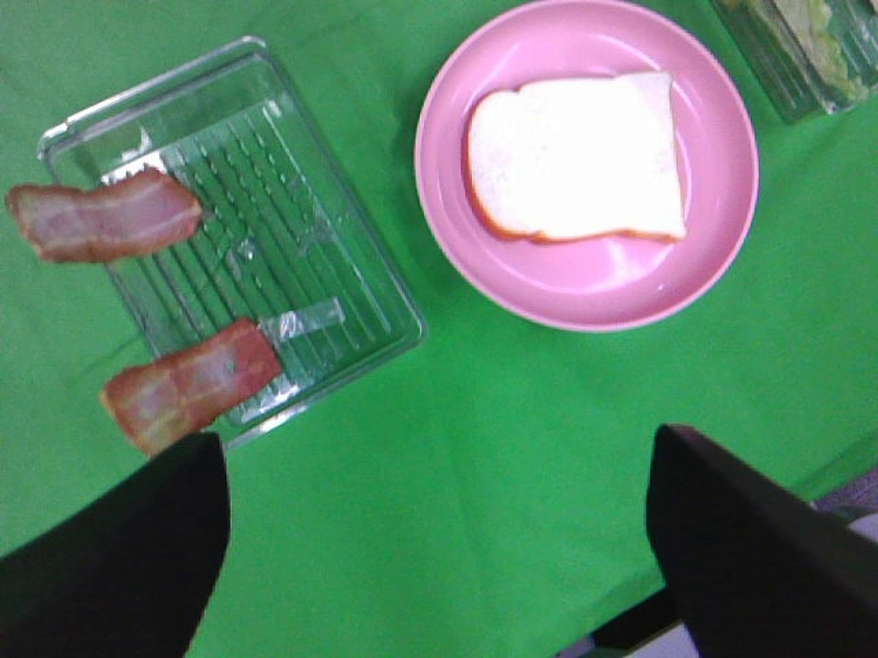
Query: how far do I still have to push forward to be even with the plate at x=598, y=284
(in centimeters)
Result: About 30.0 cm along the axis.
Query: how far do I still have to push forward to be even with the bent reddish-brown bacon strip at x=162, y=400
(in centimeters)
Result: About 19.1 cm along the axis.
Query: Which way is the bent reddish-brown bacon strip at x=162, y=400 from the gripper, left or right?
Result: Looks like left.
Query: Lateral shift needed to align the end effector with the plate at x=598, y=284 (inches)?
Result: Probably 4.2 in right.
